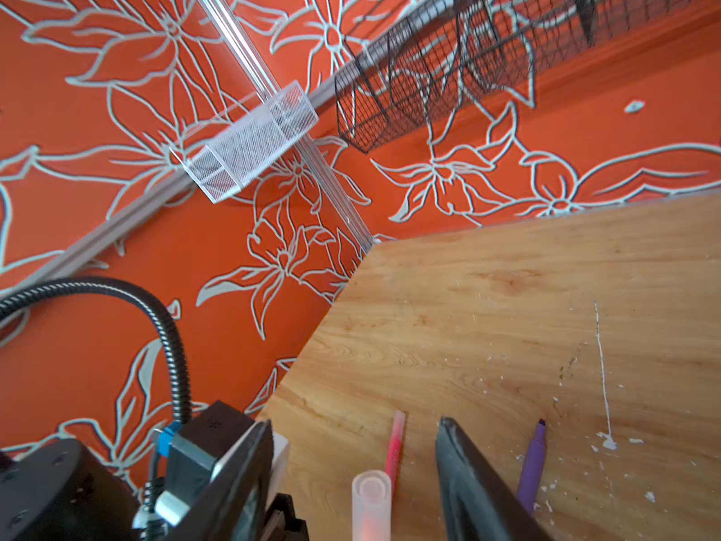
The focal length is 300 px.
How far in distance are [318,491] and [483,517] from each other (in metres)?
0.453

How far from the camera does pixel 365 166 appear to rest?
0.765 m

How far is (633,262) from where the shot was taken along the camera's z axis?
0.419 meters

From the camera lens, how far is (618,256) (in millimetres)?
437

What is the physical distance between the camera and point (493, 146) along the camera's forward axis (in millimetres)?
571

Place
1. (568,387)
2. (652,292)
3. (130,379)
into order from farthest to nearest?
(130,379) > (652,292) > (568,387)

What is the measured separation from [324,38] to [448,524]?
0.702 m

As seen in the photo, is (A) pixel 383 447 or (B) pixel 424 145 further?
(B) pixel 424 145

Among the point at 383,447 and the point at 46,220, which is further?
the point at 46,220

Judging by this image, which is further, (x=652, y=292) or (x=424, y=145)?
(x=424, y=145)

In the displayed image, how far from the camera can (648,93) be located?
420 mm

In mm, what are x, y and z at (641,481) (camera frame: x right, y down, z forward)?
(245, 172, 272)

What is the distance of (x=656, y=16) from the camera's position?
37.5cm

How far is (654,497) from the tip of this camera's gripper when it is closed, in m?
0.325

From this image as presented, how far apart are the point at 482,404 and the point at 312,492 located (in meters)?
0.268

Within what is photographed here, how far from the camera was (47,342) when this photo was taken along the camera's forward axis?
18.03 inches

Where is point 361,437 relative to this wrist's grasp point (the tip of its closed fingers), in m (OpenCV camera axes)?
(0.002, 0.184, 0.362)

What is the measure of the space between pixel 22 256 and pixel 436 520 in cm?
65.4

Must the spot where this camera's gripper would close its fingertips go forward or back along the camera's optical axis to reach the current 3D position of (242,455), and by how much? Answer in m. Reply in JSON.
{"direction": "back", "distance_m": 0.020}

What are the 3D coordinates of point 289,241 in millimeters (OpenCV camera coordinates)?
(-181, -70, 766)

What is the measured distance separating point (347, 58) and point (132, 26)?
15.83 inches

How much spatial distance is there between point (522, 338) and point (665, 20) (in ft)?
1.340

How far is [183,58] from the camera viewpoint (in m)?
0.606

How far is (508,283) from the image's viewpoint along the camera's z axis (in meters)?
0.516

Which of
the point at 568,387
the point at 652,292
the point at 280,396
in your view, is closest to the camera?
the point at 568,387

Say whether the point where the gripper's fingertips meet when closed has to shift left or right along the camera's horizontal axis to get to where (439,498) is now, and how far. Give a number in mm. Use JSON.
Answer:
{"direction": "right", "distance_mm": 90}

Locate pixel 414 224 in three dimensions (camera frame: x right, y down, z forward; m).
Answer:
(0.142, -0.114, 0.801)
